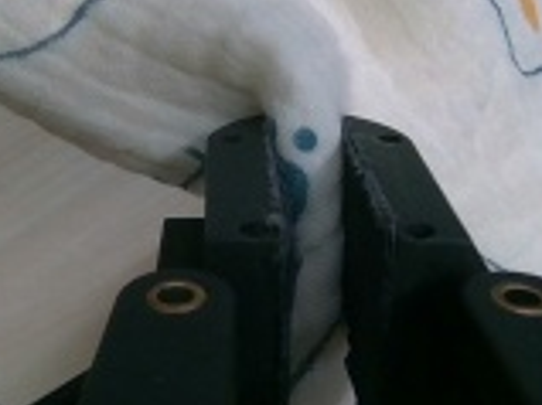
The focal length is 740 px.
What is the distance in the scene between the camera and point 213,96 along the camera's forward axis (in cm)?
9.5

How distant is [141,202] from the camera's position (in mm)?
249

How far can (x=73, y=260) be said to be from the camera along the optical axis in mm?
235

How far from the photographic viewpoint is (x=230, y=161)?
8.8 centimetres

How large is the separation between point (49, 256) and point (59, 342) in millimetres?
27

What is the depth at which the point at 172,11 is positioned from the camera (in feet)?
0.30

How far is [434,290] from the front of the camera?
0.08m

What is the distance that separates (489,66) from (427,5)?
0.049ft

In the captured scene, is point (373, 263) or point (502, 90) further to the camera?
point (502, 90)

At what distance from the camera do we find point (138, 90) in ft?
0.31

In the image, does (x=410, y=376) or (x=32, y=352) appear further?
(x=32, y=352)

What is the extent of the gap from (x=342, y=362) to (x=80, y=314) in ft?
0.50

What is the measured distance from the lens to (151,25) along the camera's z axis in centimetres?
9.1

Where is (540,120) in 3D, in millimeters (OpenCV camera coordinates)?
(45, -14, 124)

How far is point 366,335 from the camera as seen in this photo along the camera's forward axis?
0.275 feet

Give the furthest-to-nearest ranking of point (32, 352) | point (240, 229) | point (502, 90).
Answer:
point (32, 352) → point (502, 90) → point (240, 229)

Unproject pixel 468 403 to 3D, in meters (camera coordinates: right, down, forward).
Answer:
(0.018, 0.019, 0.072)

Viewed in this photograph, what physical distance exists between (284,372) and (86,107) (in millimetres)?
41

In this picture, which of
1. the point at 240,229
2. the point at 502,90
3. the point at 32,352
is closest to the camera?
the point at 240,229

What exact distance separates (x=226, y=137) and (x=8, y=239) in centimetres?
16.1

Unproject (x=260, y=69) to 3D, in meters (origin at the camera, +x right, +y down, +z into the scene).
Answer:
(-0.001, -0.017, 0.093)
